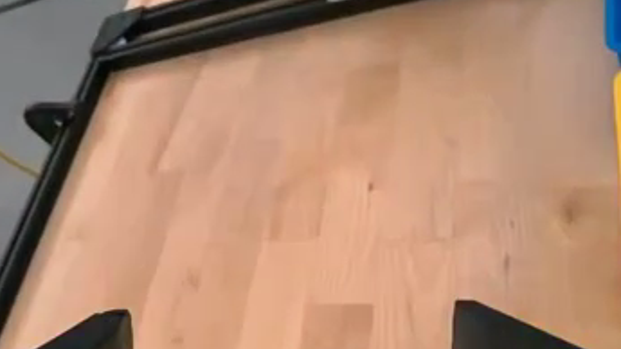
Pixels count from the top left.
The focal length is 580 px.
Q: Depth-wise, pixel x=344, y=121 or pixel x=33, y=153: which comes first?
a. pixel x=344, y=121
b. pixel x=33, y=153
A: a. pixel x=344, y=121
Q: Depth-wise, pixel x=546, y=60 or pixel x=200, y=173: which comes first?
a. pixel x=200, y=173
b. pixel x=546, y=60
A: b. pixel x=546, y=60
Q: Depth-wise, pixel x=213, y=65 or pixel x=519, y=301: which comes first?
a. pixel x=519, y=301
b. pixel x=213, y=65
A: a. pixel x=519, y=301
Q: please estimate depth for pixel x=279, y=40
a. 0.286m
b. 0.578m
c. 0.407m
A: b. 0.578m
Q: Length of the straight line joining pixel x=546, y=60 and pixel x=33, y=153?
a. 0.614m
b. 0.324m
c. 1.160m
d. 2.194m
A: d. 2.194m
Q: Find the distance between pixel x=213, y=65 and pixel x=279, y=40.
a. 0.074m
b. 0.124m
A: a. 0.074m
